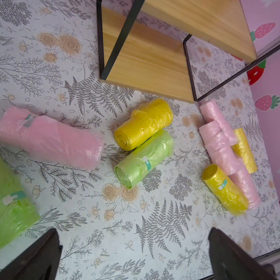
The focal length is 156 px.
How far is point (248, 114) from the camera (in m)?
0.607
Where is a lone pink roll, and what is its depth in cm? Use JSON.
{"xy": [49, 138], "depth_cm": 22.1}
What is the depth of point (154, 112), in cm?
33.7
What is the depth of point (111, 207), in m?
0.290
